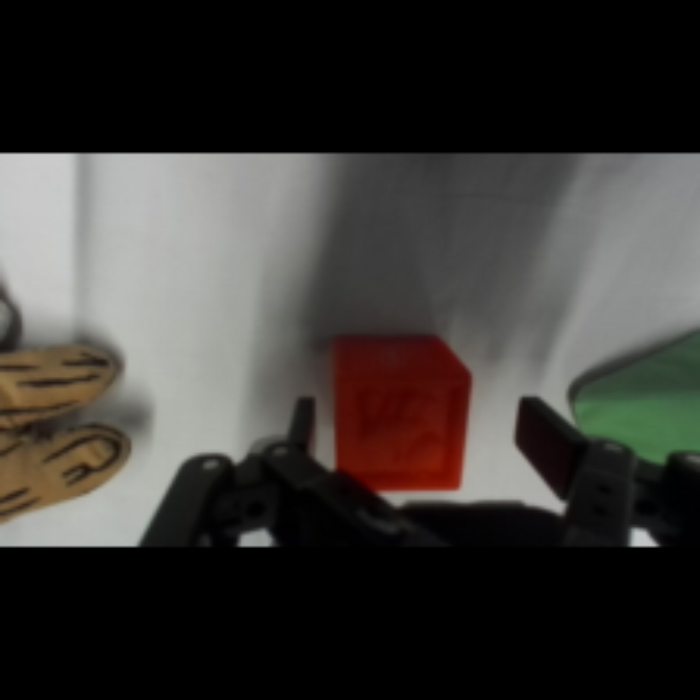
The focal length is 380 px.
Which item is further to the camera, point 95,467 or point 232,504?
point 95,467

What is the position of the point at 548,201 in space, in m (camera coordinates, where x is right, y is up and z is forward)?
(0.095, 0.074, 0.181)

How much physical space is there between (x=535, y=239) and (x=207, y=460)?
178 mm

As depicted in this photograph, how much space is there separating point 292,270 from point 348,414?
0.261 ft

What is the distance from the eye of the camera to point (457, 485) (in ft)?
0.556

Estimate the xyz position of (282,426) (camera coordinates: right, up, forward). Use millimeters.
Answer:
(-39, -42, 218)

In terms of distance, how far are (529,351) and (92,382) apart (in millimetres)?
225

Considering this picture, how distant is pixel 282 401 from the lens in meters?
0.213

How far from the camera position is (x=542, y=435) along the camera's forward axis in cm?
13.2

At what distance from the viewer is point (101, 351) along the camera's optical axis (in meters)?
0.193

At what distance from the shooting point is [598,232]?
18.6cm

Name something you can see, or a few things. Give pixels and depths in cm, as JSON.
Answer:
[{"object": "pale green block", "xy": [639, 395], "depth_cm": 18.6}, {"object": "red cube", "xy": [401, 410], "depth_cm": 15.9}, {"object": "tan striped toy", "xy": [60, 464], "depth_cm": 16.8}]

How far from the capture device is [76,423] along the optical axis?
21.3cm

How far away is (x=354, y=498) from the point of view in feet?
0.270

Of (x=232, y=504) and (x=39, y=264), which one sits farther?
(x=39, y=264)

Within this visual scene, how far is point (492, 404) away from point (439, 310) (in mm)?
65

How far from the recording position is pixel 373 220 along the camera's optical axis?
0.600ft

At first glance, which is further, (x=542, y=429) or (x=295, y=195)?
(x=295, y=195)
